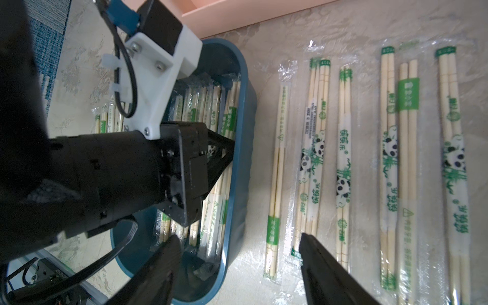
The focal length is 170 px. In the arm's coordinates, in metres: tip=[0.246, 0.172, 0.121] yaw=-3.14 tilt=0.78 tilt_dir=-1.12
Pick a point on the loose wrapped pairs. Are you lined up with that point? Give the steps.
Loose wrapped pairs: at (343, 158)
Spot straight below the gripper: (278, 222)
Offset right in the image ≈ 0.068 m
Offset up in the image ≈ 0.061 m
Image right, in the arm's axes = (cos(yaw), sin(yaw)) = (cos(-3.14), sin(-3.14)) = (-1.000, -0.002)
Image up, in the arm's axes = (-sin(yaw), cos(yaw)) = (0.002, -1.000)
Move = offset right × image right + offset up × image up = 0.068 × (-1.000, -0.002) + 0.061 × (0.002, -1.000) = (-0.068, -0.061) m
Target = tip + move = (0.246, 0.172) + (-0.068, -0.061) = (0.178, 0.111) m
Length of the move = √((-0.068)² + (-0.061)²) = 0.091 m
Lined up (within 0.02 m)? 0.091 ≥ 0.02, so no
